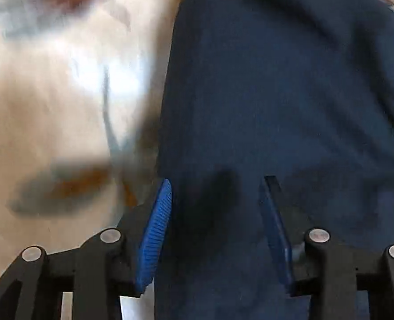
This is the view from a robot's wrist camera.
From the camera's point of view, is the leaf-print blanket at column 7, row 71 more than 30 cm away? No.
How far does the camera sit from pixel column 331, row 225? 15.8 cm.
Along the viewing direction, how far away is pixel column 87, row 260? 7.0 cm.
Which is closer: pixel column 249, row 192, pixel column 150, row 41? Pixel column 249, row 192.
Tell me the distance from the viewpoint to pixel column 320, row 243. 7.3 cm.
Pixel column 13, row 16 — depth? 15.9 cm.
